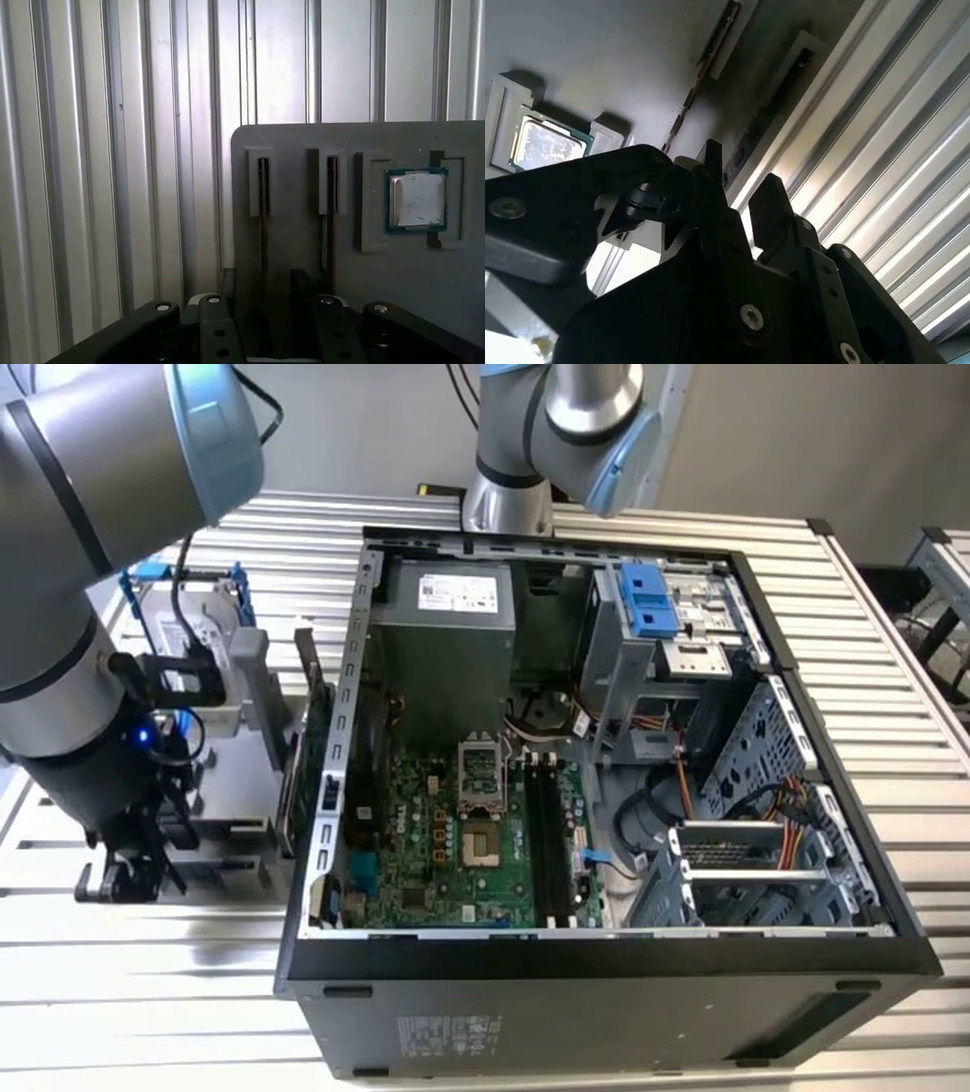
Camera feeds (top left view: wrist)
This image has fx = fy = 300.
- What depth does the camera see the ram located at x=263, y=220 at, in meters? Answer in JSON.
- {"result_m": 0.171}
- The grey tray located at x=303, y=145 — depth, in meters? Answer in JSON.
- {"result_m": 0.172}
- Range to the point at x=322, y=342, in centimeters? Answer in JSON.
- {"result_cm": 8.4}
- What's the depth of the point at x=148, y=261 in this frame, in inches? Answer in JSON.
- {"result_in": 7.3}
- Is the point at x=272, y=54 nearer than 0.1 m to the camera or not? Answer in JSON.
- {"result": false}
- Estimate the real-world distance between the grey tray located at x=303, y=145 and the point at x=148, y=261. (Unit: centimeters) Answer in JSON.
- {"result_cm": 11.8}
